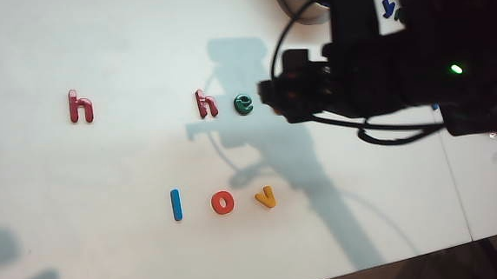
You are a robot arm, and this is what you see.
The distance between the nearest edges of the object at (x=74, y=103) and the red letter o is 6 inches.
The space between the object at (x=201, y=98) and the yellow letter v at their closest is 4 inches.
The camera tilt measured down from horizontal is 56°.
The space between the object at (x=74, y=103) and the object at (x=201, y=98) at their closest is 4 inches.
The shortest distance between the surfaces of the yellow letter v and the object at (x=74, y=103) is 7 inches.
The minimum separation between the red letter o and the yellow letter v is 1 inch.
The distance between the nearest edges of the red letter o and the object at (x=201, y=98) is 3 inches.
